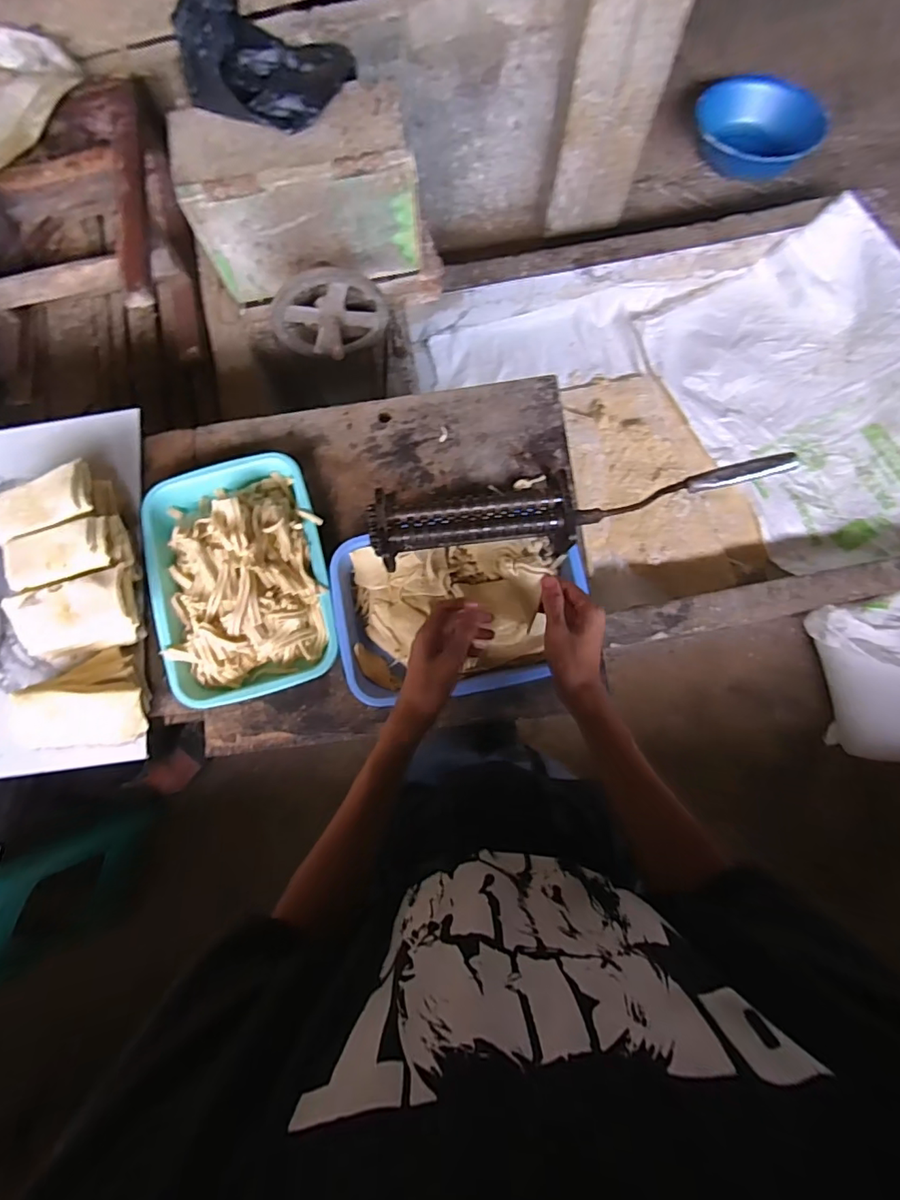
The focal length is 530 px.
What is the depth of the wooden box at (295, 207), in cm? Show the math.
Edge pixels: (177, 202), (416, 168)
True size ≈ 40.0 cm
Size in pixels = √((416 − 177)² + (202 − 168)²) = 241 px
Depth = focal length × true size / size in pixels = 530 × 40.0 / 241 = 88.0 cm
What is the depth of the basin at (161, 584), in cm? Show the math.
Edge pixels: (211, 465), (259, 698)
True size ≈ 31.1 cm
Size in pixels = √((259 − 211)² + (698 − 465)²) = 238 px
Depth = focal length × true size / size in pixels = 530 × 31.1 / 238 = 69.3 cm
